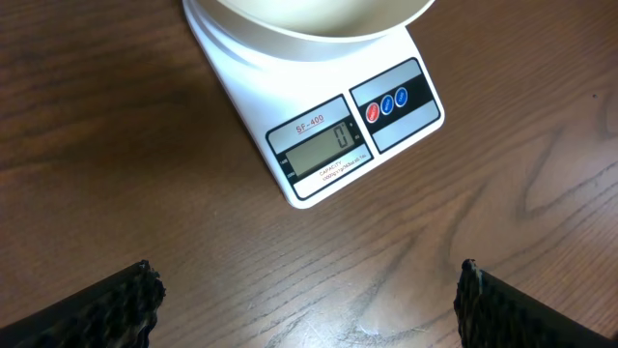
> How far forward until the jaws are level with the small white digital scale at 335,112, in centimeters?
15.7 centimeters
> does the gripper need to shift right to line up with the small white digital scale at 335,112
Yes
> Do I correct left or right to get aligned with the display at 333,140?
Right
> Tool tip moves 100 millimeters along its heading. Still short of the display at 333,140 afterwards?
Yes
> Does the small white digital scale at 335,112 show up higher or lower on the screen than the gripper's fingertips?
Higher
